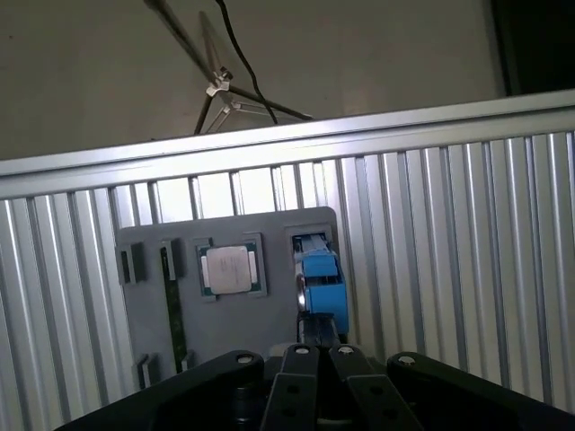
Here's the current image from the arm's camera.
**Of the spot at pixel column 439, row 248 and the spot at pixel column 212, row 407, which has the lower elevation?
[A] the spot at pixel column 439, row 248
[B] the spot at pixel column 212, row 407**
[A]

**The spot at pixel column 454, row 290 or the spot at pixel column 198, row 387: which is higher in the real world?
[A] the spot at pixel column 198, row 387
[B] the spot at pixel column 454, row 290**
[A]

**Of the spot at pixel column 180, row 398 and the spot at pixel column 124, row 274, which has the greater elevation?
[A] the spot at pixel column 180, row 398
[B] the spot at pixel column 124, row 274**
[A]

